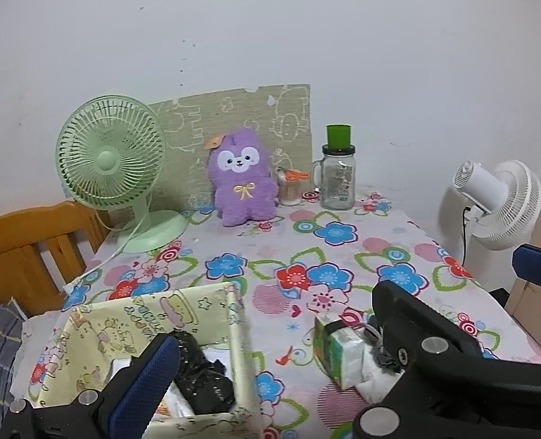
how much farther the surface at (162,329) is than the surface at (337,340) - 1.9 inches.
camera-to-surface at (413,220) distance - 33.9 inches.
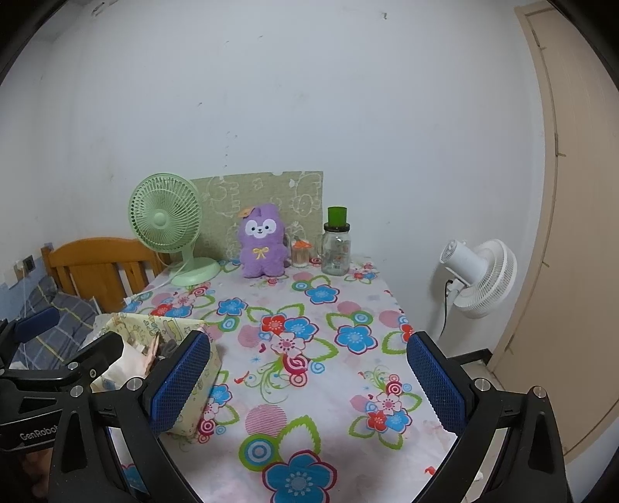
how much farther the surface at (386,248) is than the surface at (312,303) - 9.9 inches.
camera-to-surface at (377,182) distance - 28.0 inches.
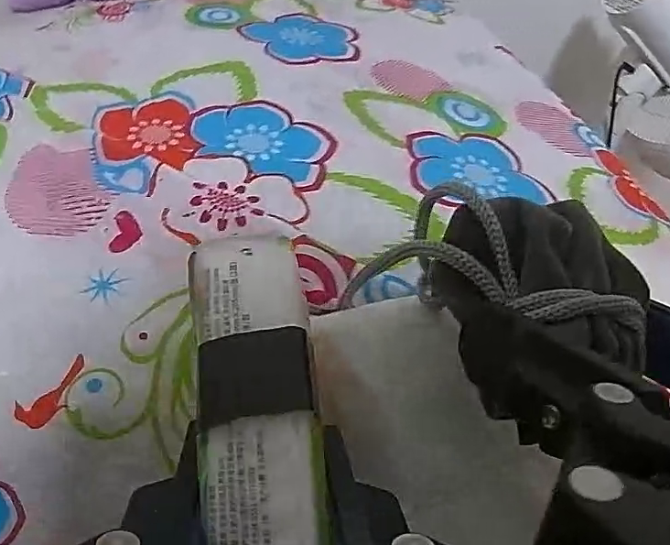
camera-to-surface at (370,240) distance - 9.1 inches.
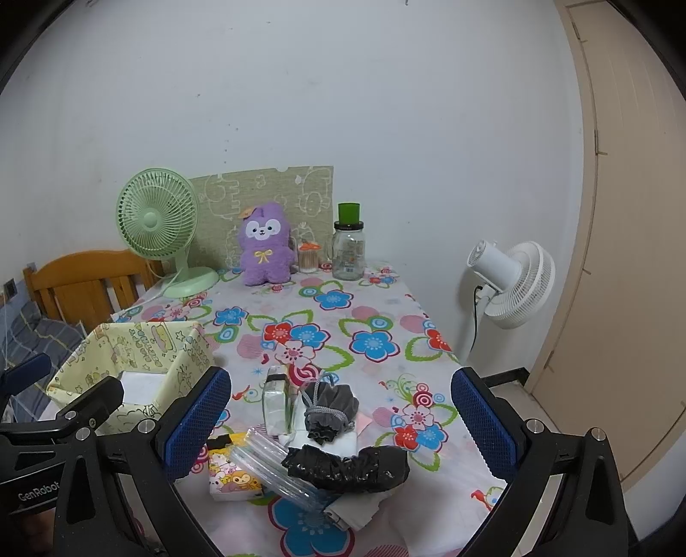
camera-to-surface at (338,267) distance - 25.5 inches.
